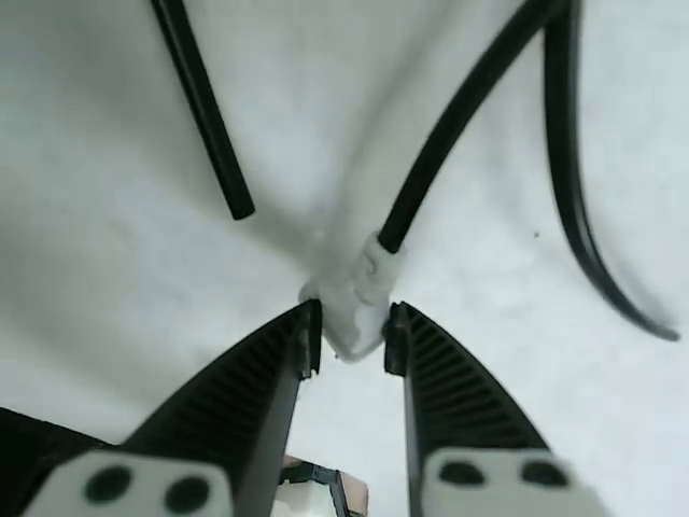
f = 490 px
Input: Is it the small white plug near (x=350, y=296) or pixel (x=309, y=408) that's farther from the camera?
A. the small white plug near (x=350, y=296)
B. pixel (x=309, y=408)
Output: B
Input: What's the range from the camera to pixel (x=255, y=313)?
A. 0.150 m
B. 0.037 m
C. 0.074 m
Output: A
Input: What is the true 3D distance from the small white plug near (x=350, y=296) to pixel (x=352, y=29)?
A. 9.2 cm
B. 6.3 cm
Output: B
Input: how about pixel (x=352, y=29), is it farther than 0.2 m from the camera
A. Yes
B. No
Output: B
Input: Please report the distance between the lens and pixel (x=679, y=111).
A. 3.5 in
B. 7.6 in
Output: A
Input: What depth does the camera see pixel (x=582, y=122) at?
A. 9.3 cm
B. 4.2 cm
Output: A
